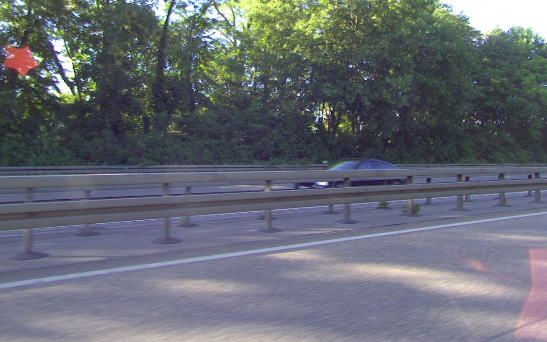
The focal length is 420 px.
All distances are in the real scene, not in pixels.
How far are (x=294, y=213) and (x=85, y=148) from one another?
48.7 feet

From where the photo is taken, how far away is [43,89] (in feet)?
83.0

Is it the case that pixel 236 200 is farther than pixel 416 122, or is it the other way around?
pixel 416 122

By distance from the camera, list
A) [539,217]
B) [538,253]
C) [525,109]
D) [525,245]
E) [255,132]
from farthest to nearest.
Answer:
[525,109] → [255,132] → [539,217] → [525,245] → [538,253]

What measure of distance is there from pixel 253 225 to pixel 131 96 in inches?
648

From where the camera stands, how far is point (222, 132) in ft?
90.4

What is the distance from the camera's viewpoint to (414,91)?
3338 centimetres

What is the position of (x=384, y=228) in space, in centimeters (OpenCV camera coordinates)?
(191, 96, 779)

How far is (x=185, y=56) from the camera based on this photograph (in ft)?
91.5

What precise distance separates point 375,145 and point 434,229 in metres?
26.7

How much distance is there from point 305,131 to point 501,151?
24.1 meters

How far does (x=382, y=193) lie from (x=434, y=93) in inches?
1107

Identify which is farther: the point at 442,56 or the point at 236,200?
the point at 442,56

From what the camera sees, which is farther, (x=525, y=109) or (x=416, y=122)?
(x=525, y=109)

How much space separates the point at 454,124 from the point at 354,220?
32.5 meters

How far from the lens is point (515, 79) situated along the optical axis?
147 ft

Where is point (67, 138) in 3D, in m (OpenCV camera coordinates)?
(-11.39, -1.71, 22.04)

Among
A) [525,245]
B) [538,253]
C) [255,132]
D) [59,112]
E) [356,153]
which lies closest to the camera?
[538,253]

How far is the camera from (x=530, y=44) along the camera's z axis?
153 ft

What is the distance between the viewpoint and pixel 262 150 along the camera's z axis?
89.7 ft

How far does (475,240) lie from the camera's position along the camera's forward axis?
23.5 ft

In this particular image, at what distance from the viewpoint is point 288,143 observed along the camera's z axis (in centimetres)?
2843

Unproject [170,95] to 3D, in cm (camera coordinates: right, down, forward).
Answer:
(-684, -483, 2719)
